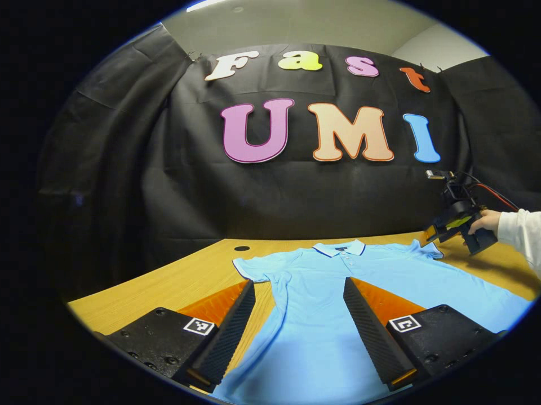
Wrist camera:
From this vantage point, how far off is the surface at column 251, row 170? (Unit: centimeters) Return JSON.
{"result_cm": 69.1}
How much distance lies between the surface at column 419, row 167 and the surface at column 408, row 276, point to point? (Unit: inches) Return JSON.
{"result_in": 23.0}
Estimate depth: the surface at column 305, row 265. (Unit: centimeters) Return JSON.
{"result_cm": 38.9}
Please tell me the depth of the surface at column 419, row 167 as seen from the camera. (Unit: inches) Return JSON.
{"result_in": 21.8}
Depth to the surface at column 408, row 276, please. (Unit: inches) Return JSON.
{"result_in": 9.4}
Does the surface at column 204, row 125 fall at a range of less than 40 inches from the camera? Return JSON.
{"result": true}
